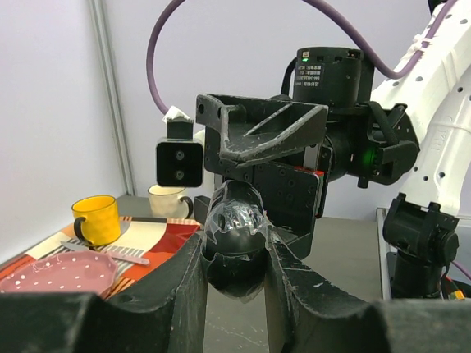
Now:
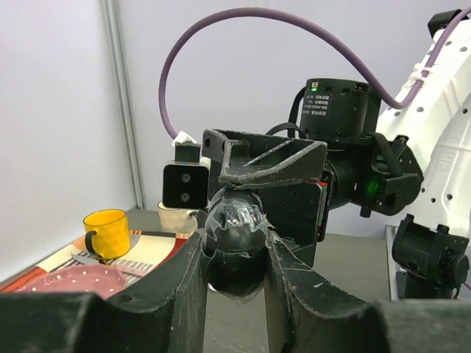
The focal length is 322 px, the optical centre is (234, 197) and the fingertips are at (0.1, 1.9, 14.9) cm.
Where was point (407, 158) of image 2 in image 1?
[405, 126]
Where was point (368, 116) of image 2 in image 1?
[361, 84]
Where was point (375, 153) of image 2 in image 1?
[370, 122]
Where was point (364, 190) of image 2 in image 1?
[361, 161]
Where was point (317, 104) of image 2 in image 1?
[310, 75]
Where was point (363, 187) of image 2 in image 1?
[360, 158]
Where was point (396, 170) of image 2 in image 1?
[393, 139]
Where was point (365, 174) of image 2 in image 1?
[361, 145]
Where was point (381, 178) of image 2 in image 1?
[377, 148]
